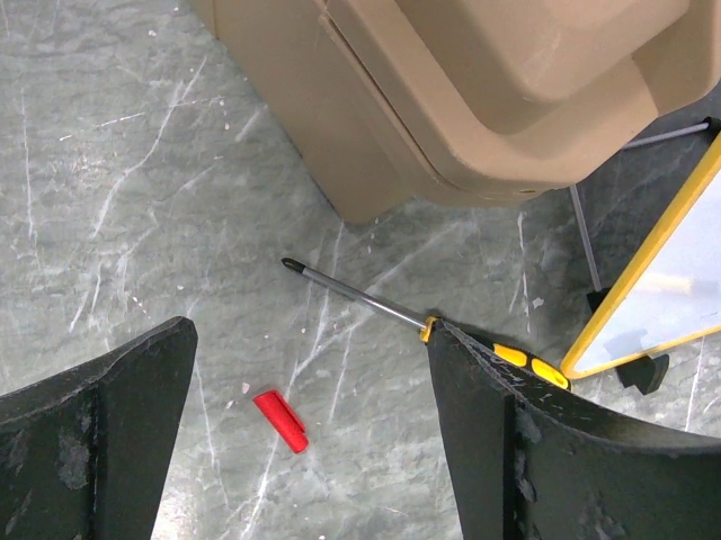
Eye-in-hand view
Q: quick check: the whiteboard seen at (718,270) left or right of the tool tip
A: Going by the photo, right.
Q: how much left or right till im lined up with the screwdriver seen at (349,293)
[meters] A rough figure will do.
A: Roughly 0.02m to the right.
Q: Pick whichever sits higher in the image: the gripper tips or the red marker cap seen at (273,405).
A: The gripper tips are higher in the image.
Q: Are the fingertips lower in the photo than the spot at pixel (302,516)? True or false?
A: False.
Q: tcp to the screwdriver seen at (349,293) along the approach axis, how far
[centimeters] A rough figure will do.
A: 10cm more.
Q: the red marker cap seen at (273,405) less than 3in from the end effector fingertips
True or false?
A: False
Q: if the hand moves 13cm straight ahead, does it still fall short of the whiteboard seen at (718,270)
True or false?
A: False
